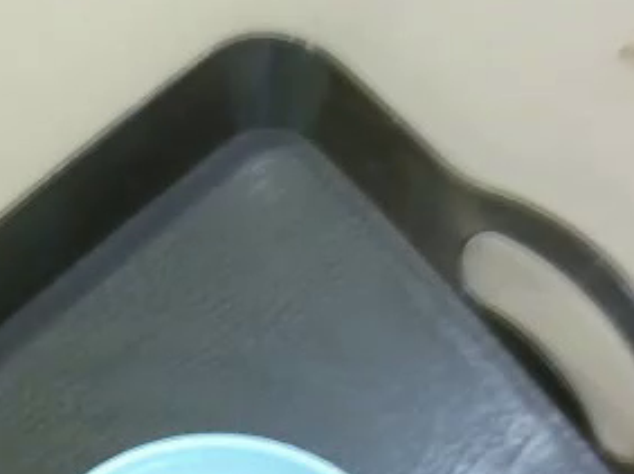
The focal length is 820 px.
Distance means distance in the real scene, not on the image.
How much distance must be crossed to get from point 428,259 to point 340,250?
2.8cm

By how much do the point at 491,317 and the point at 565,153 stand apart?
0.219 ft

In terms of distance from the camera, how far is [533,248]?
0.778 ft

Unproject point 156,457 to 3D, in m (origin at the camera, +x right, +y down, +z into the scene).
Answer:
(-0.038, 0.052, 0.188)

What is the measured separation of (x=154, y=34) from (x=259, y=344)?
0.126m

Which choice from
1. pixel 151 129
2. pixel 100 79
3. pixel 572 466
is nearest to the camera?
pixel 572 466

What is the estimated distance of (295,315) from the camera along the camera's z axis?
0.256 metres

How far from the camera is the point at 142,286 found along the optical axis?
261 millimetres

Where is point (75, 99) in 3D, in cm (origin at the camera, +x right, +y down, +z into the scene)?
(-8.7, -5.2, 29.0)

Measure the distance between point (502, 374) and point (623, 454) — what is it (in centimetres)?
4.6

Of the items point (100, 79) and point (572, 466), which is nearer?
point (572, 466)

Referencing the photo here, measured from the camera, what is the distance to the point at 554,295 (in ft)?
0.844

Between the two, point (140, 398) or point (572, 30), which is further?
point (572, 30)

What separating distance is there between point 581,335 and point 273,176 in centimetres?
11.3

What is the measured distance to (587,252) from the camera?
0.747ft

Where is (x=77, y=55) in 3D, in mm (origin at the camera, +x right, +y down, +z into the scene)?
(-88, -71, 297)

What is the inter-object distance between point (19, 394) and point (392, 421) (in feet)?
0.394

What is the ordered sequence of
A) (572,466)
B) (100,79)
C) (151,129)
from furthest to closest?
(100,79)
(151,129)
(572,466)

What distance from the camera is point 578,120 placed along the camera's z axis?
0.280 meters

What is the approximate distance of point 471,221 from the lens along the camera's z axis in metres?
0.249

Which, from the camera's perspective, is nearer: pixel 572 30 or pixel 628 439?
pixel 628 439

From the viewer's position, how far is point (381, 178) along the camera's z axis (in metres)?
0.266

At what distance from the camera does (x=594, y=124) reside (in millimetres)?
280
